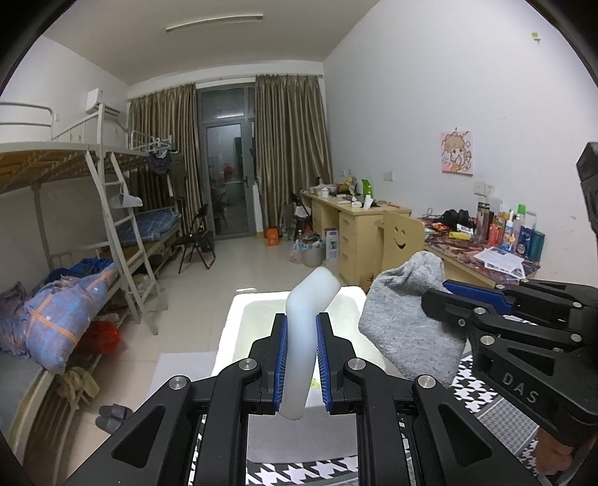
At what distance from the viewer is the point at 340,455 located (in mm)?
207

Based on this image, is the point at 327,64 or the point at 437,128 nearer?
the point at 437,128

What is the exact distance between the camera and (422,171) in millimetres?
1574

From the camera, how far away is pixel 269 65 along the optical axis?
2727 millimetres

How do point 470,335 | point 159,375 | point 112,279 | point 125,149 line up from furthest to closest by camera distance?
point 125,149
point 112,279
point 159,375
point 470,335

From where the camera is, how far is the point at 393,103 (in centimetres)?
167.5

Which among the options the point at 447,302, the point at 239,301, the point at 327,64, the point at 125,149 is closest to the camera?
the point at 447,302

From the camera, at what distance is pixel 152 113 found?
2.574m

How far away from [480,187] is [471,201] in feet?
0.406

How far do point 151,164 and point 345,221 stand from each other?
223.8 centimetres

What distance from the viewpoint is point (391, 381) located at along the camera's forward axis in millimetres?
73

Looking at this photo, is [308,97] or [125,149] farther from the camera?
[308,97]

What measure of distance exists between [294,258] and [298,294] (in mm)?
2595

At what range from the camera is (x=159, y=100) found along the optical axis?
251.1 cm

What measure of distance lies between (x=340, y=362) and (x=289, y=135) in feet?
12.358

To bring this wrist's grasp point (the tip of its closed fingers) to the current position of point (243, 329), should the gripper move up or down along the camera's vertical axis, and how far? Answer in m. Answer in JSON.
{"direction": "down", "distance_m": 0.046}

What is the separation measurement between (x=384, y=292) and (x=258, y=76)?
13.149 feet

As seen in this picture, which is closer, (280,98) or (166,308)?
(166,308)

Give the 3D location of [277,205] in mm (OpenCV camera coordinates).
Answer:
(-361, -860, 3555)

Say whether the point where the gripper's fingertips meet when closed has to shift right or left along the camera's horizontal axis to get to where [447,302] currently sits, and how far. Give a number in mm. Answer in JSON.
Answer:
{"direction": "right", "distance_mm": 90}

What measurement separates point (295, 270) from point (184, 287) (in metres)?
1.225

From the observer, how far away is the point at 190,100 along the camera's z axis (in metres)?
2.665

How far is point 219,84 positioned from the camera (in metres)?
2.721

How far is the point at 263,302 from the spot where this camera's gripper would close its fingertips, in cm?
17.1

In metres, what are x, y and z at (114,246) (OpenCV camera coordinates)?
(-1.416, -0.102, 1.322)

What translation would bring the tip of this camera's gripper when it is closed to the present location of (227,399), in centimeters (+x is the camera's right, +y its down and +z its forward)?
(-2.2, 0.8, -7.2)

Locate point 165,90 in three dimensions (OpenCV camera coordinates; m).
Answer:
(-2.201, -2.750, 2.470)
